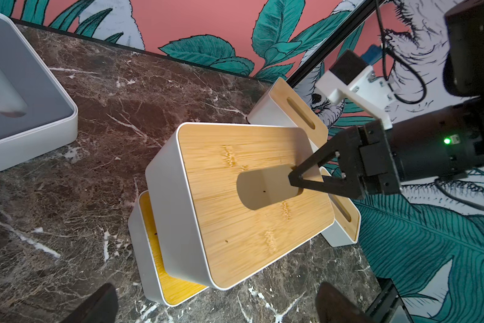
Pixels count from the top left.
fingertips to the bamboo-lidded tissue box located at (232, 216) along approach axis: 8.1 cm
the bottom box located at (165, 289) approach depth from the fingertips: 8.3 cm
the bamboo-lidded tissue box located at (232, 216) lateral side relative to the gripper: right
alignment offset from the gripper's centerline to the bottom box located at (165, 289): 5.2 cm left, 11.3 cm down
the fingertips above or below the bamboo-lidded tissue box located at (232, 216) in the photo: below
